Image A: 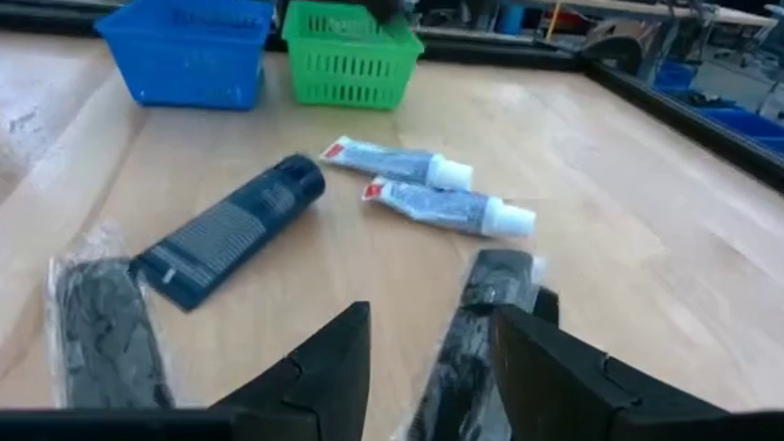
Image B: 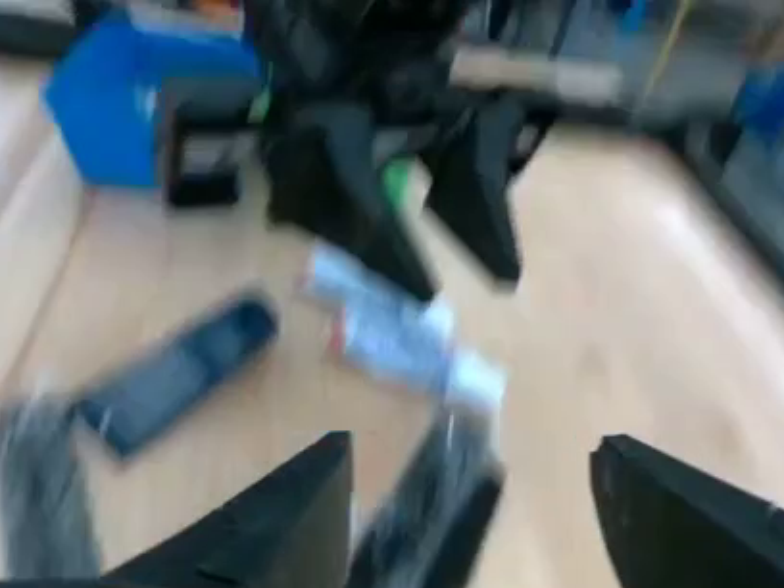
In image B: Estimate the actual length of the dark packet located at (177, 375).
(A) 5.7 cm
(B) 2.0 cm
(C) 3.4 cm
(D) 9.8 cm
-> D
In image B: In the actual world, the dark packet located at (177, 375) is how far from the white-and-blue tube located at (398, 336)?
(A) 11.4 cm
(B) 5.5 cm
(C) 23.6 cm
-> A
